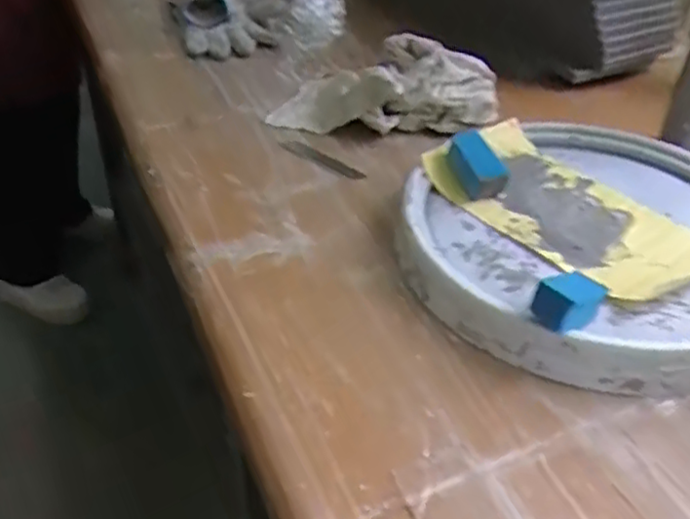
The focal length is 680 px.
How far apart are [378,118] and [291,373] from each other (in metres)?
0.320

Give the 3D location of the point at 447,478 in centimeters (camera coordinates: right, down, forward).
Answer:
(5.8, 12.4, 38.8)

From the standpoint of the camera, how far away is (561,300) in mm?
418

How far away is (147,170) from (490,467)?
0.410 metres

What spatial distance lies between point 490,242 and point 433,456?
0.618 feet

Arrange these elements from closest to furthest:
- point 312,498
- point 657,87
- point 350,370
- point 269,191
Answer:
point 312,498, point 350,370, point 269,191, point 657,87

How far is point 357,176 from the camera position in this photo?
634mm

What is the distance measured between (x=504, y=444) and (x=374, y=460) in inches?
3.10

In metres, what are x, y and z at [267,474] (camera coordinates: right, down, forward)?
(-0.044, 0.122, 0.387)

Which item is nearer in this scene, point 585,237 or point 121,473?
point 585,237

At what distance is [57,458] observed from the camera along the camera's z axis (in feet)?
4.613

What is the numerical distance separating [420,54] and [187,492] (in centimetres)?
105.7

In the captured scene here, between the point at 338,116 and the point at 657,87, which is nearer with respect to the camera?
the point at 338,116

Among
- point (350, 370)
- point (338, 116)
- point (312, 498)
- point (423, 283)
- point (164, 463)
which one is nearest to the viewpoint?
point (312, 498)

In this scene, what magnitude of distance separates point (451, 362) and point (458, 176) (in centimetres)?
17.3

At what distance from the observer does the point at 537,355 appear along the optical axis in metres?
0.442

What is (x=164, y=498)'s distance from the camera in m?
1.401

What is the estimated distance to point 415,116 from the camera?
0.679 m

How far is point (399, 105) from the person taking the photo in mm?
670

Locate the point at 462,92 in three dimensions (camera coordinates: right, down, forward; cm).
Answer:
(11.7, -16.6, 67.8)

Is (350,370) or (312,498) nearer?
(312,498)

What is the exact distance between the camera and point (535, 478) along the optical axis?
0.388m

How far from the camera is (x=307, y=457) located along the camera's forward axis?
393 millimetres
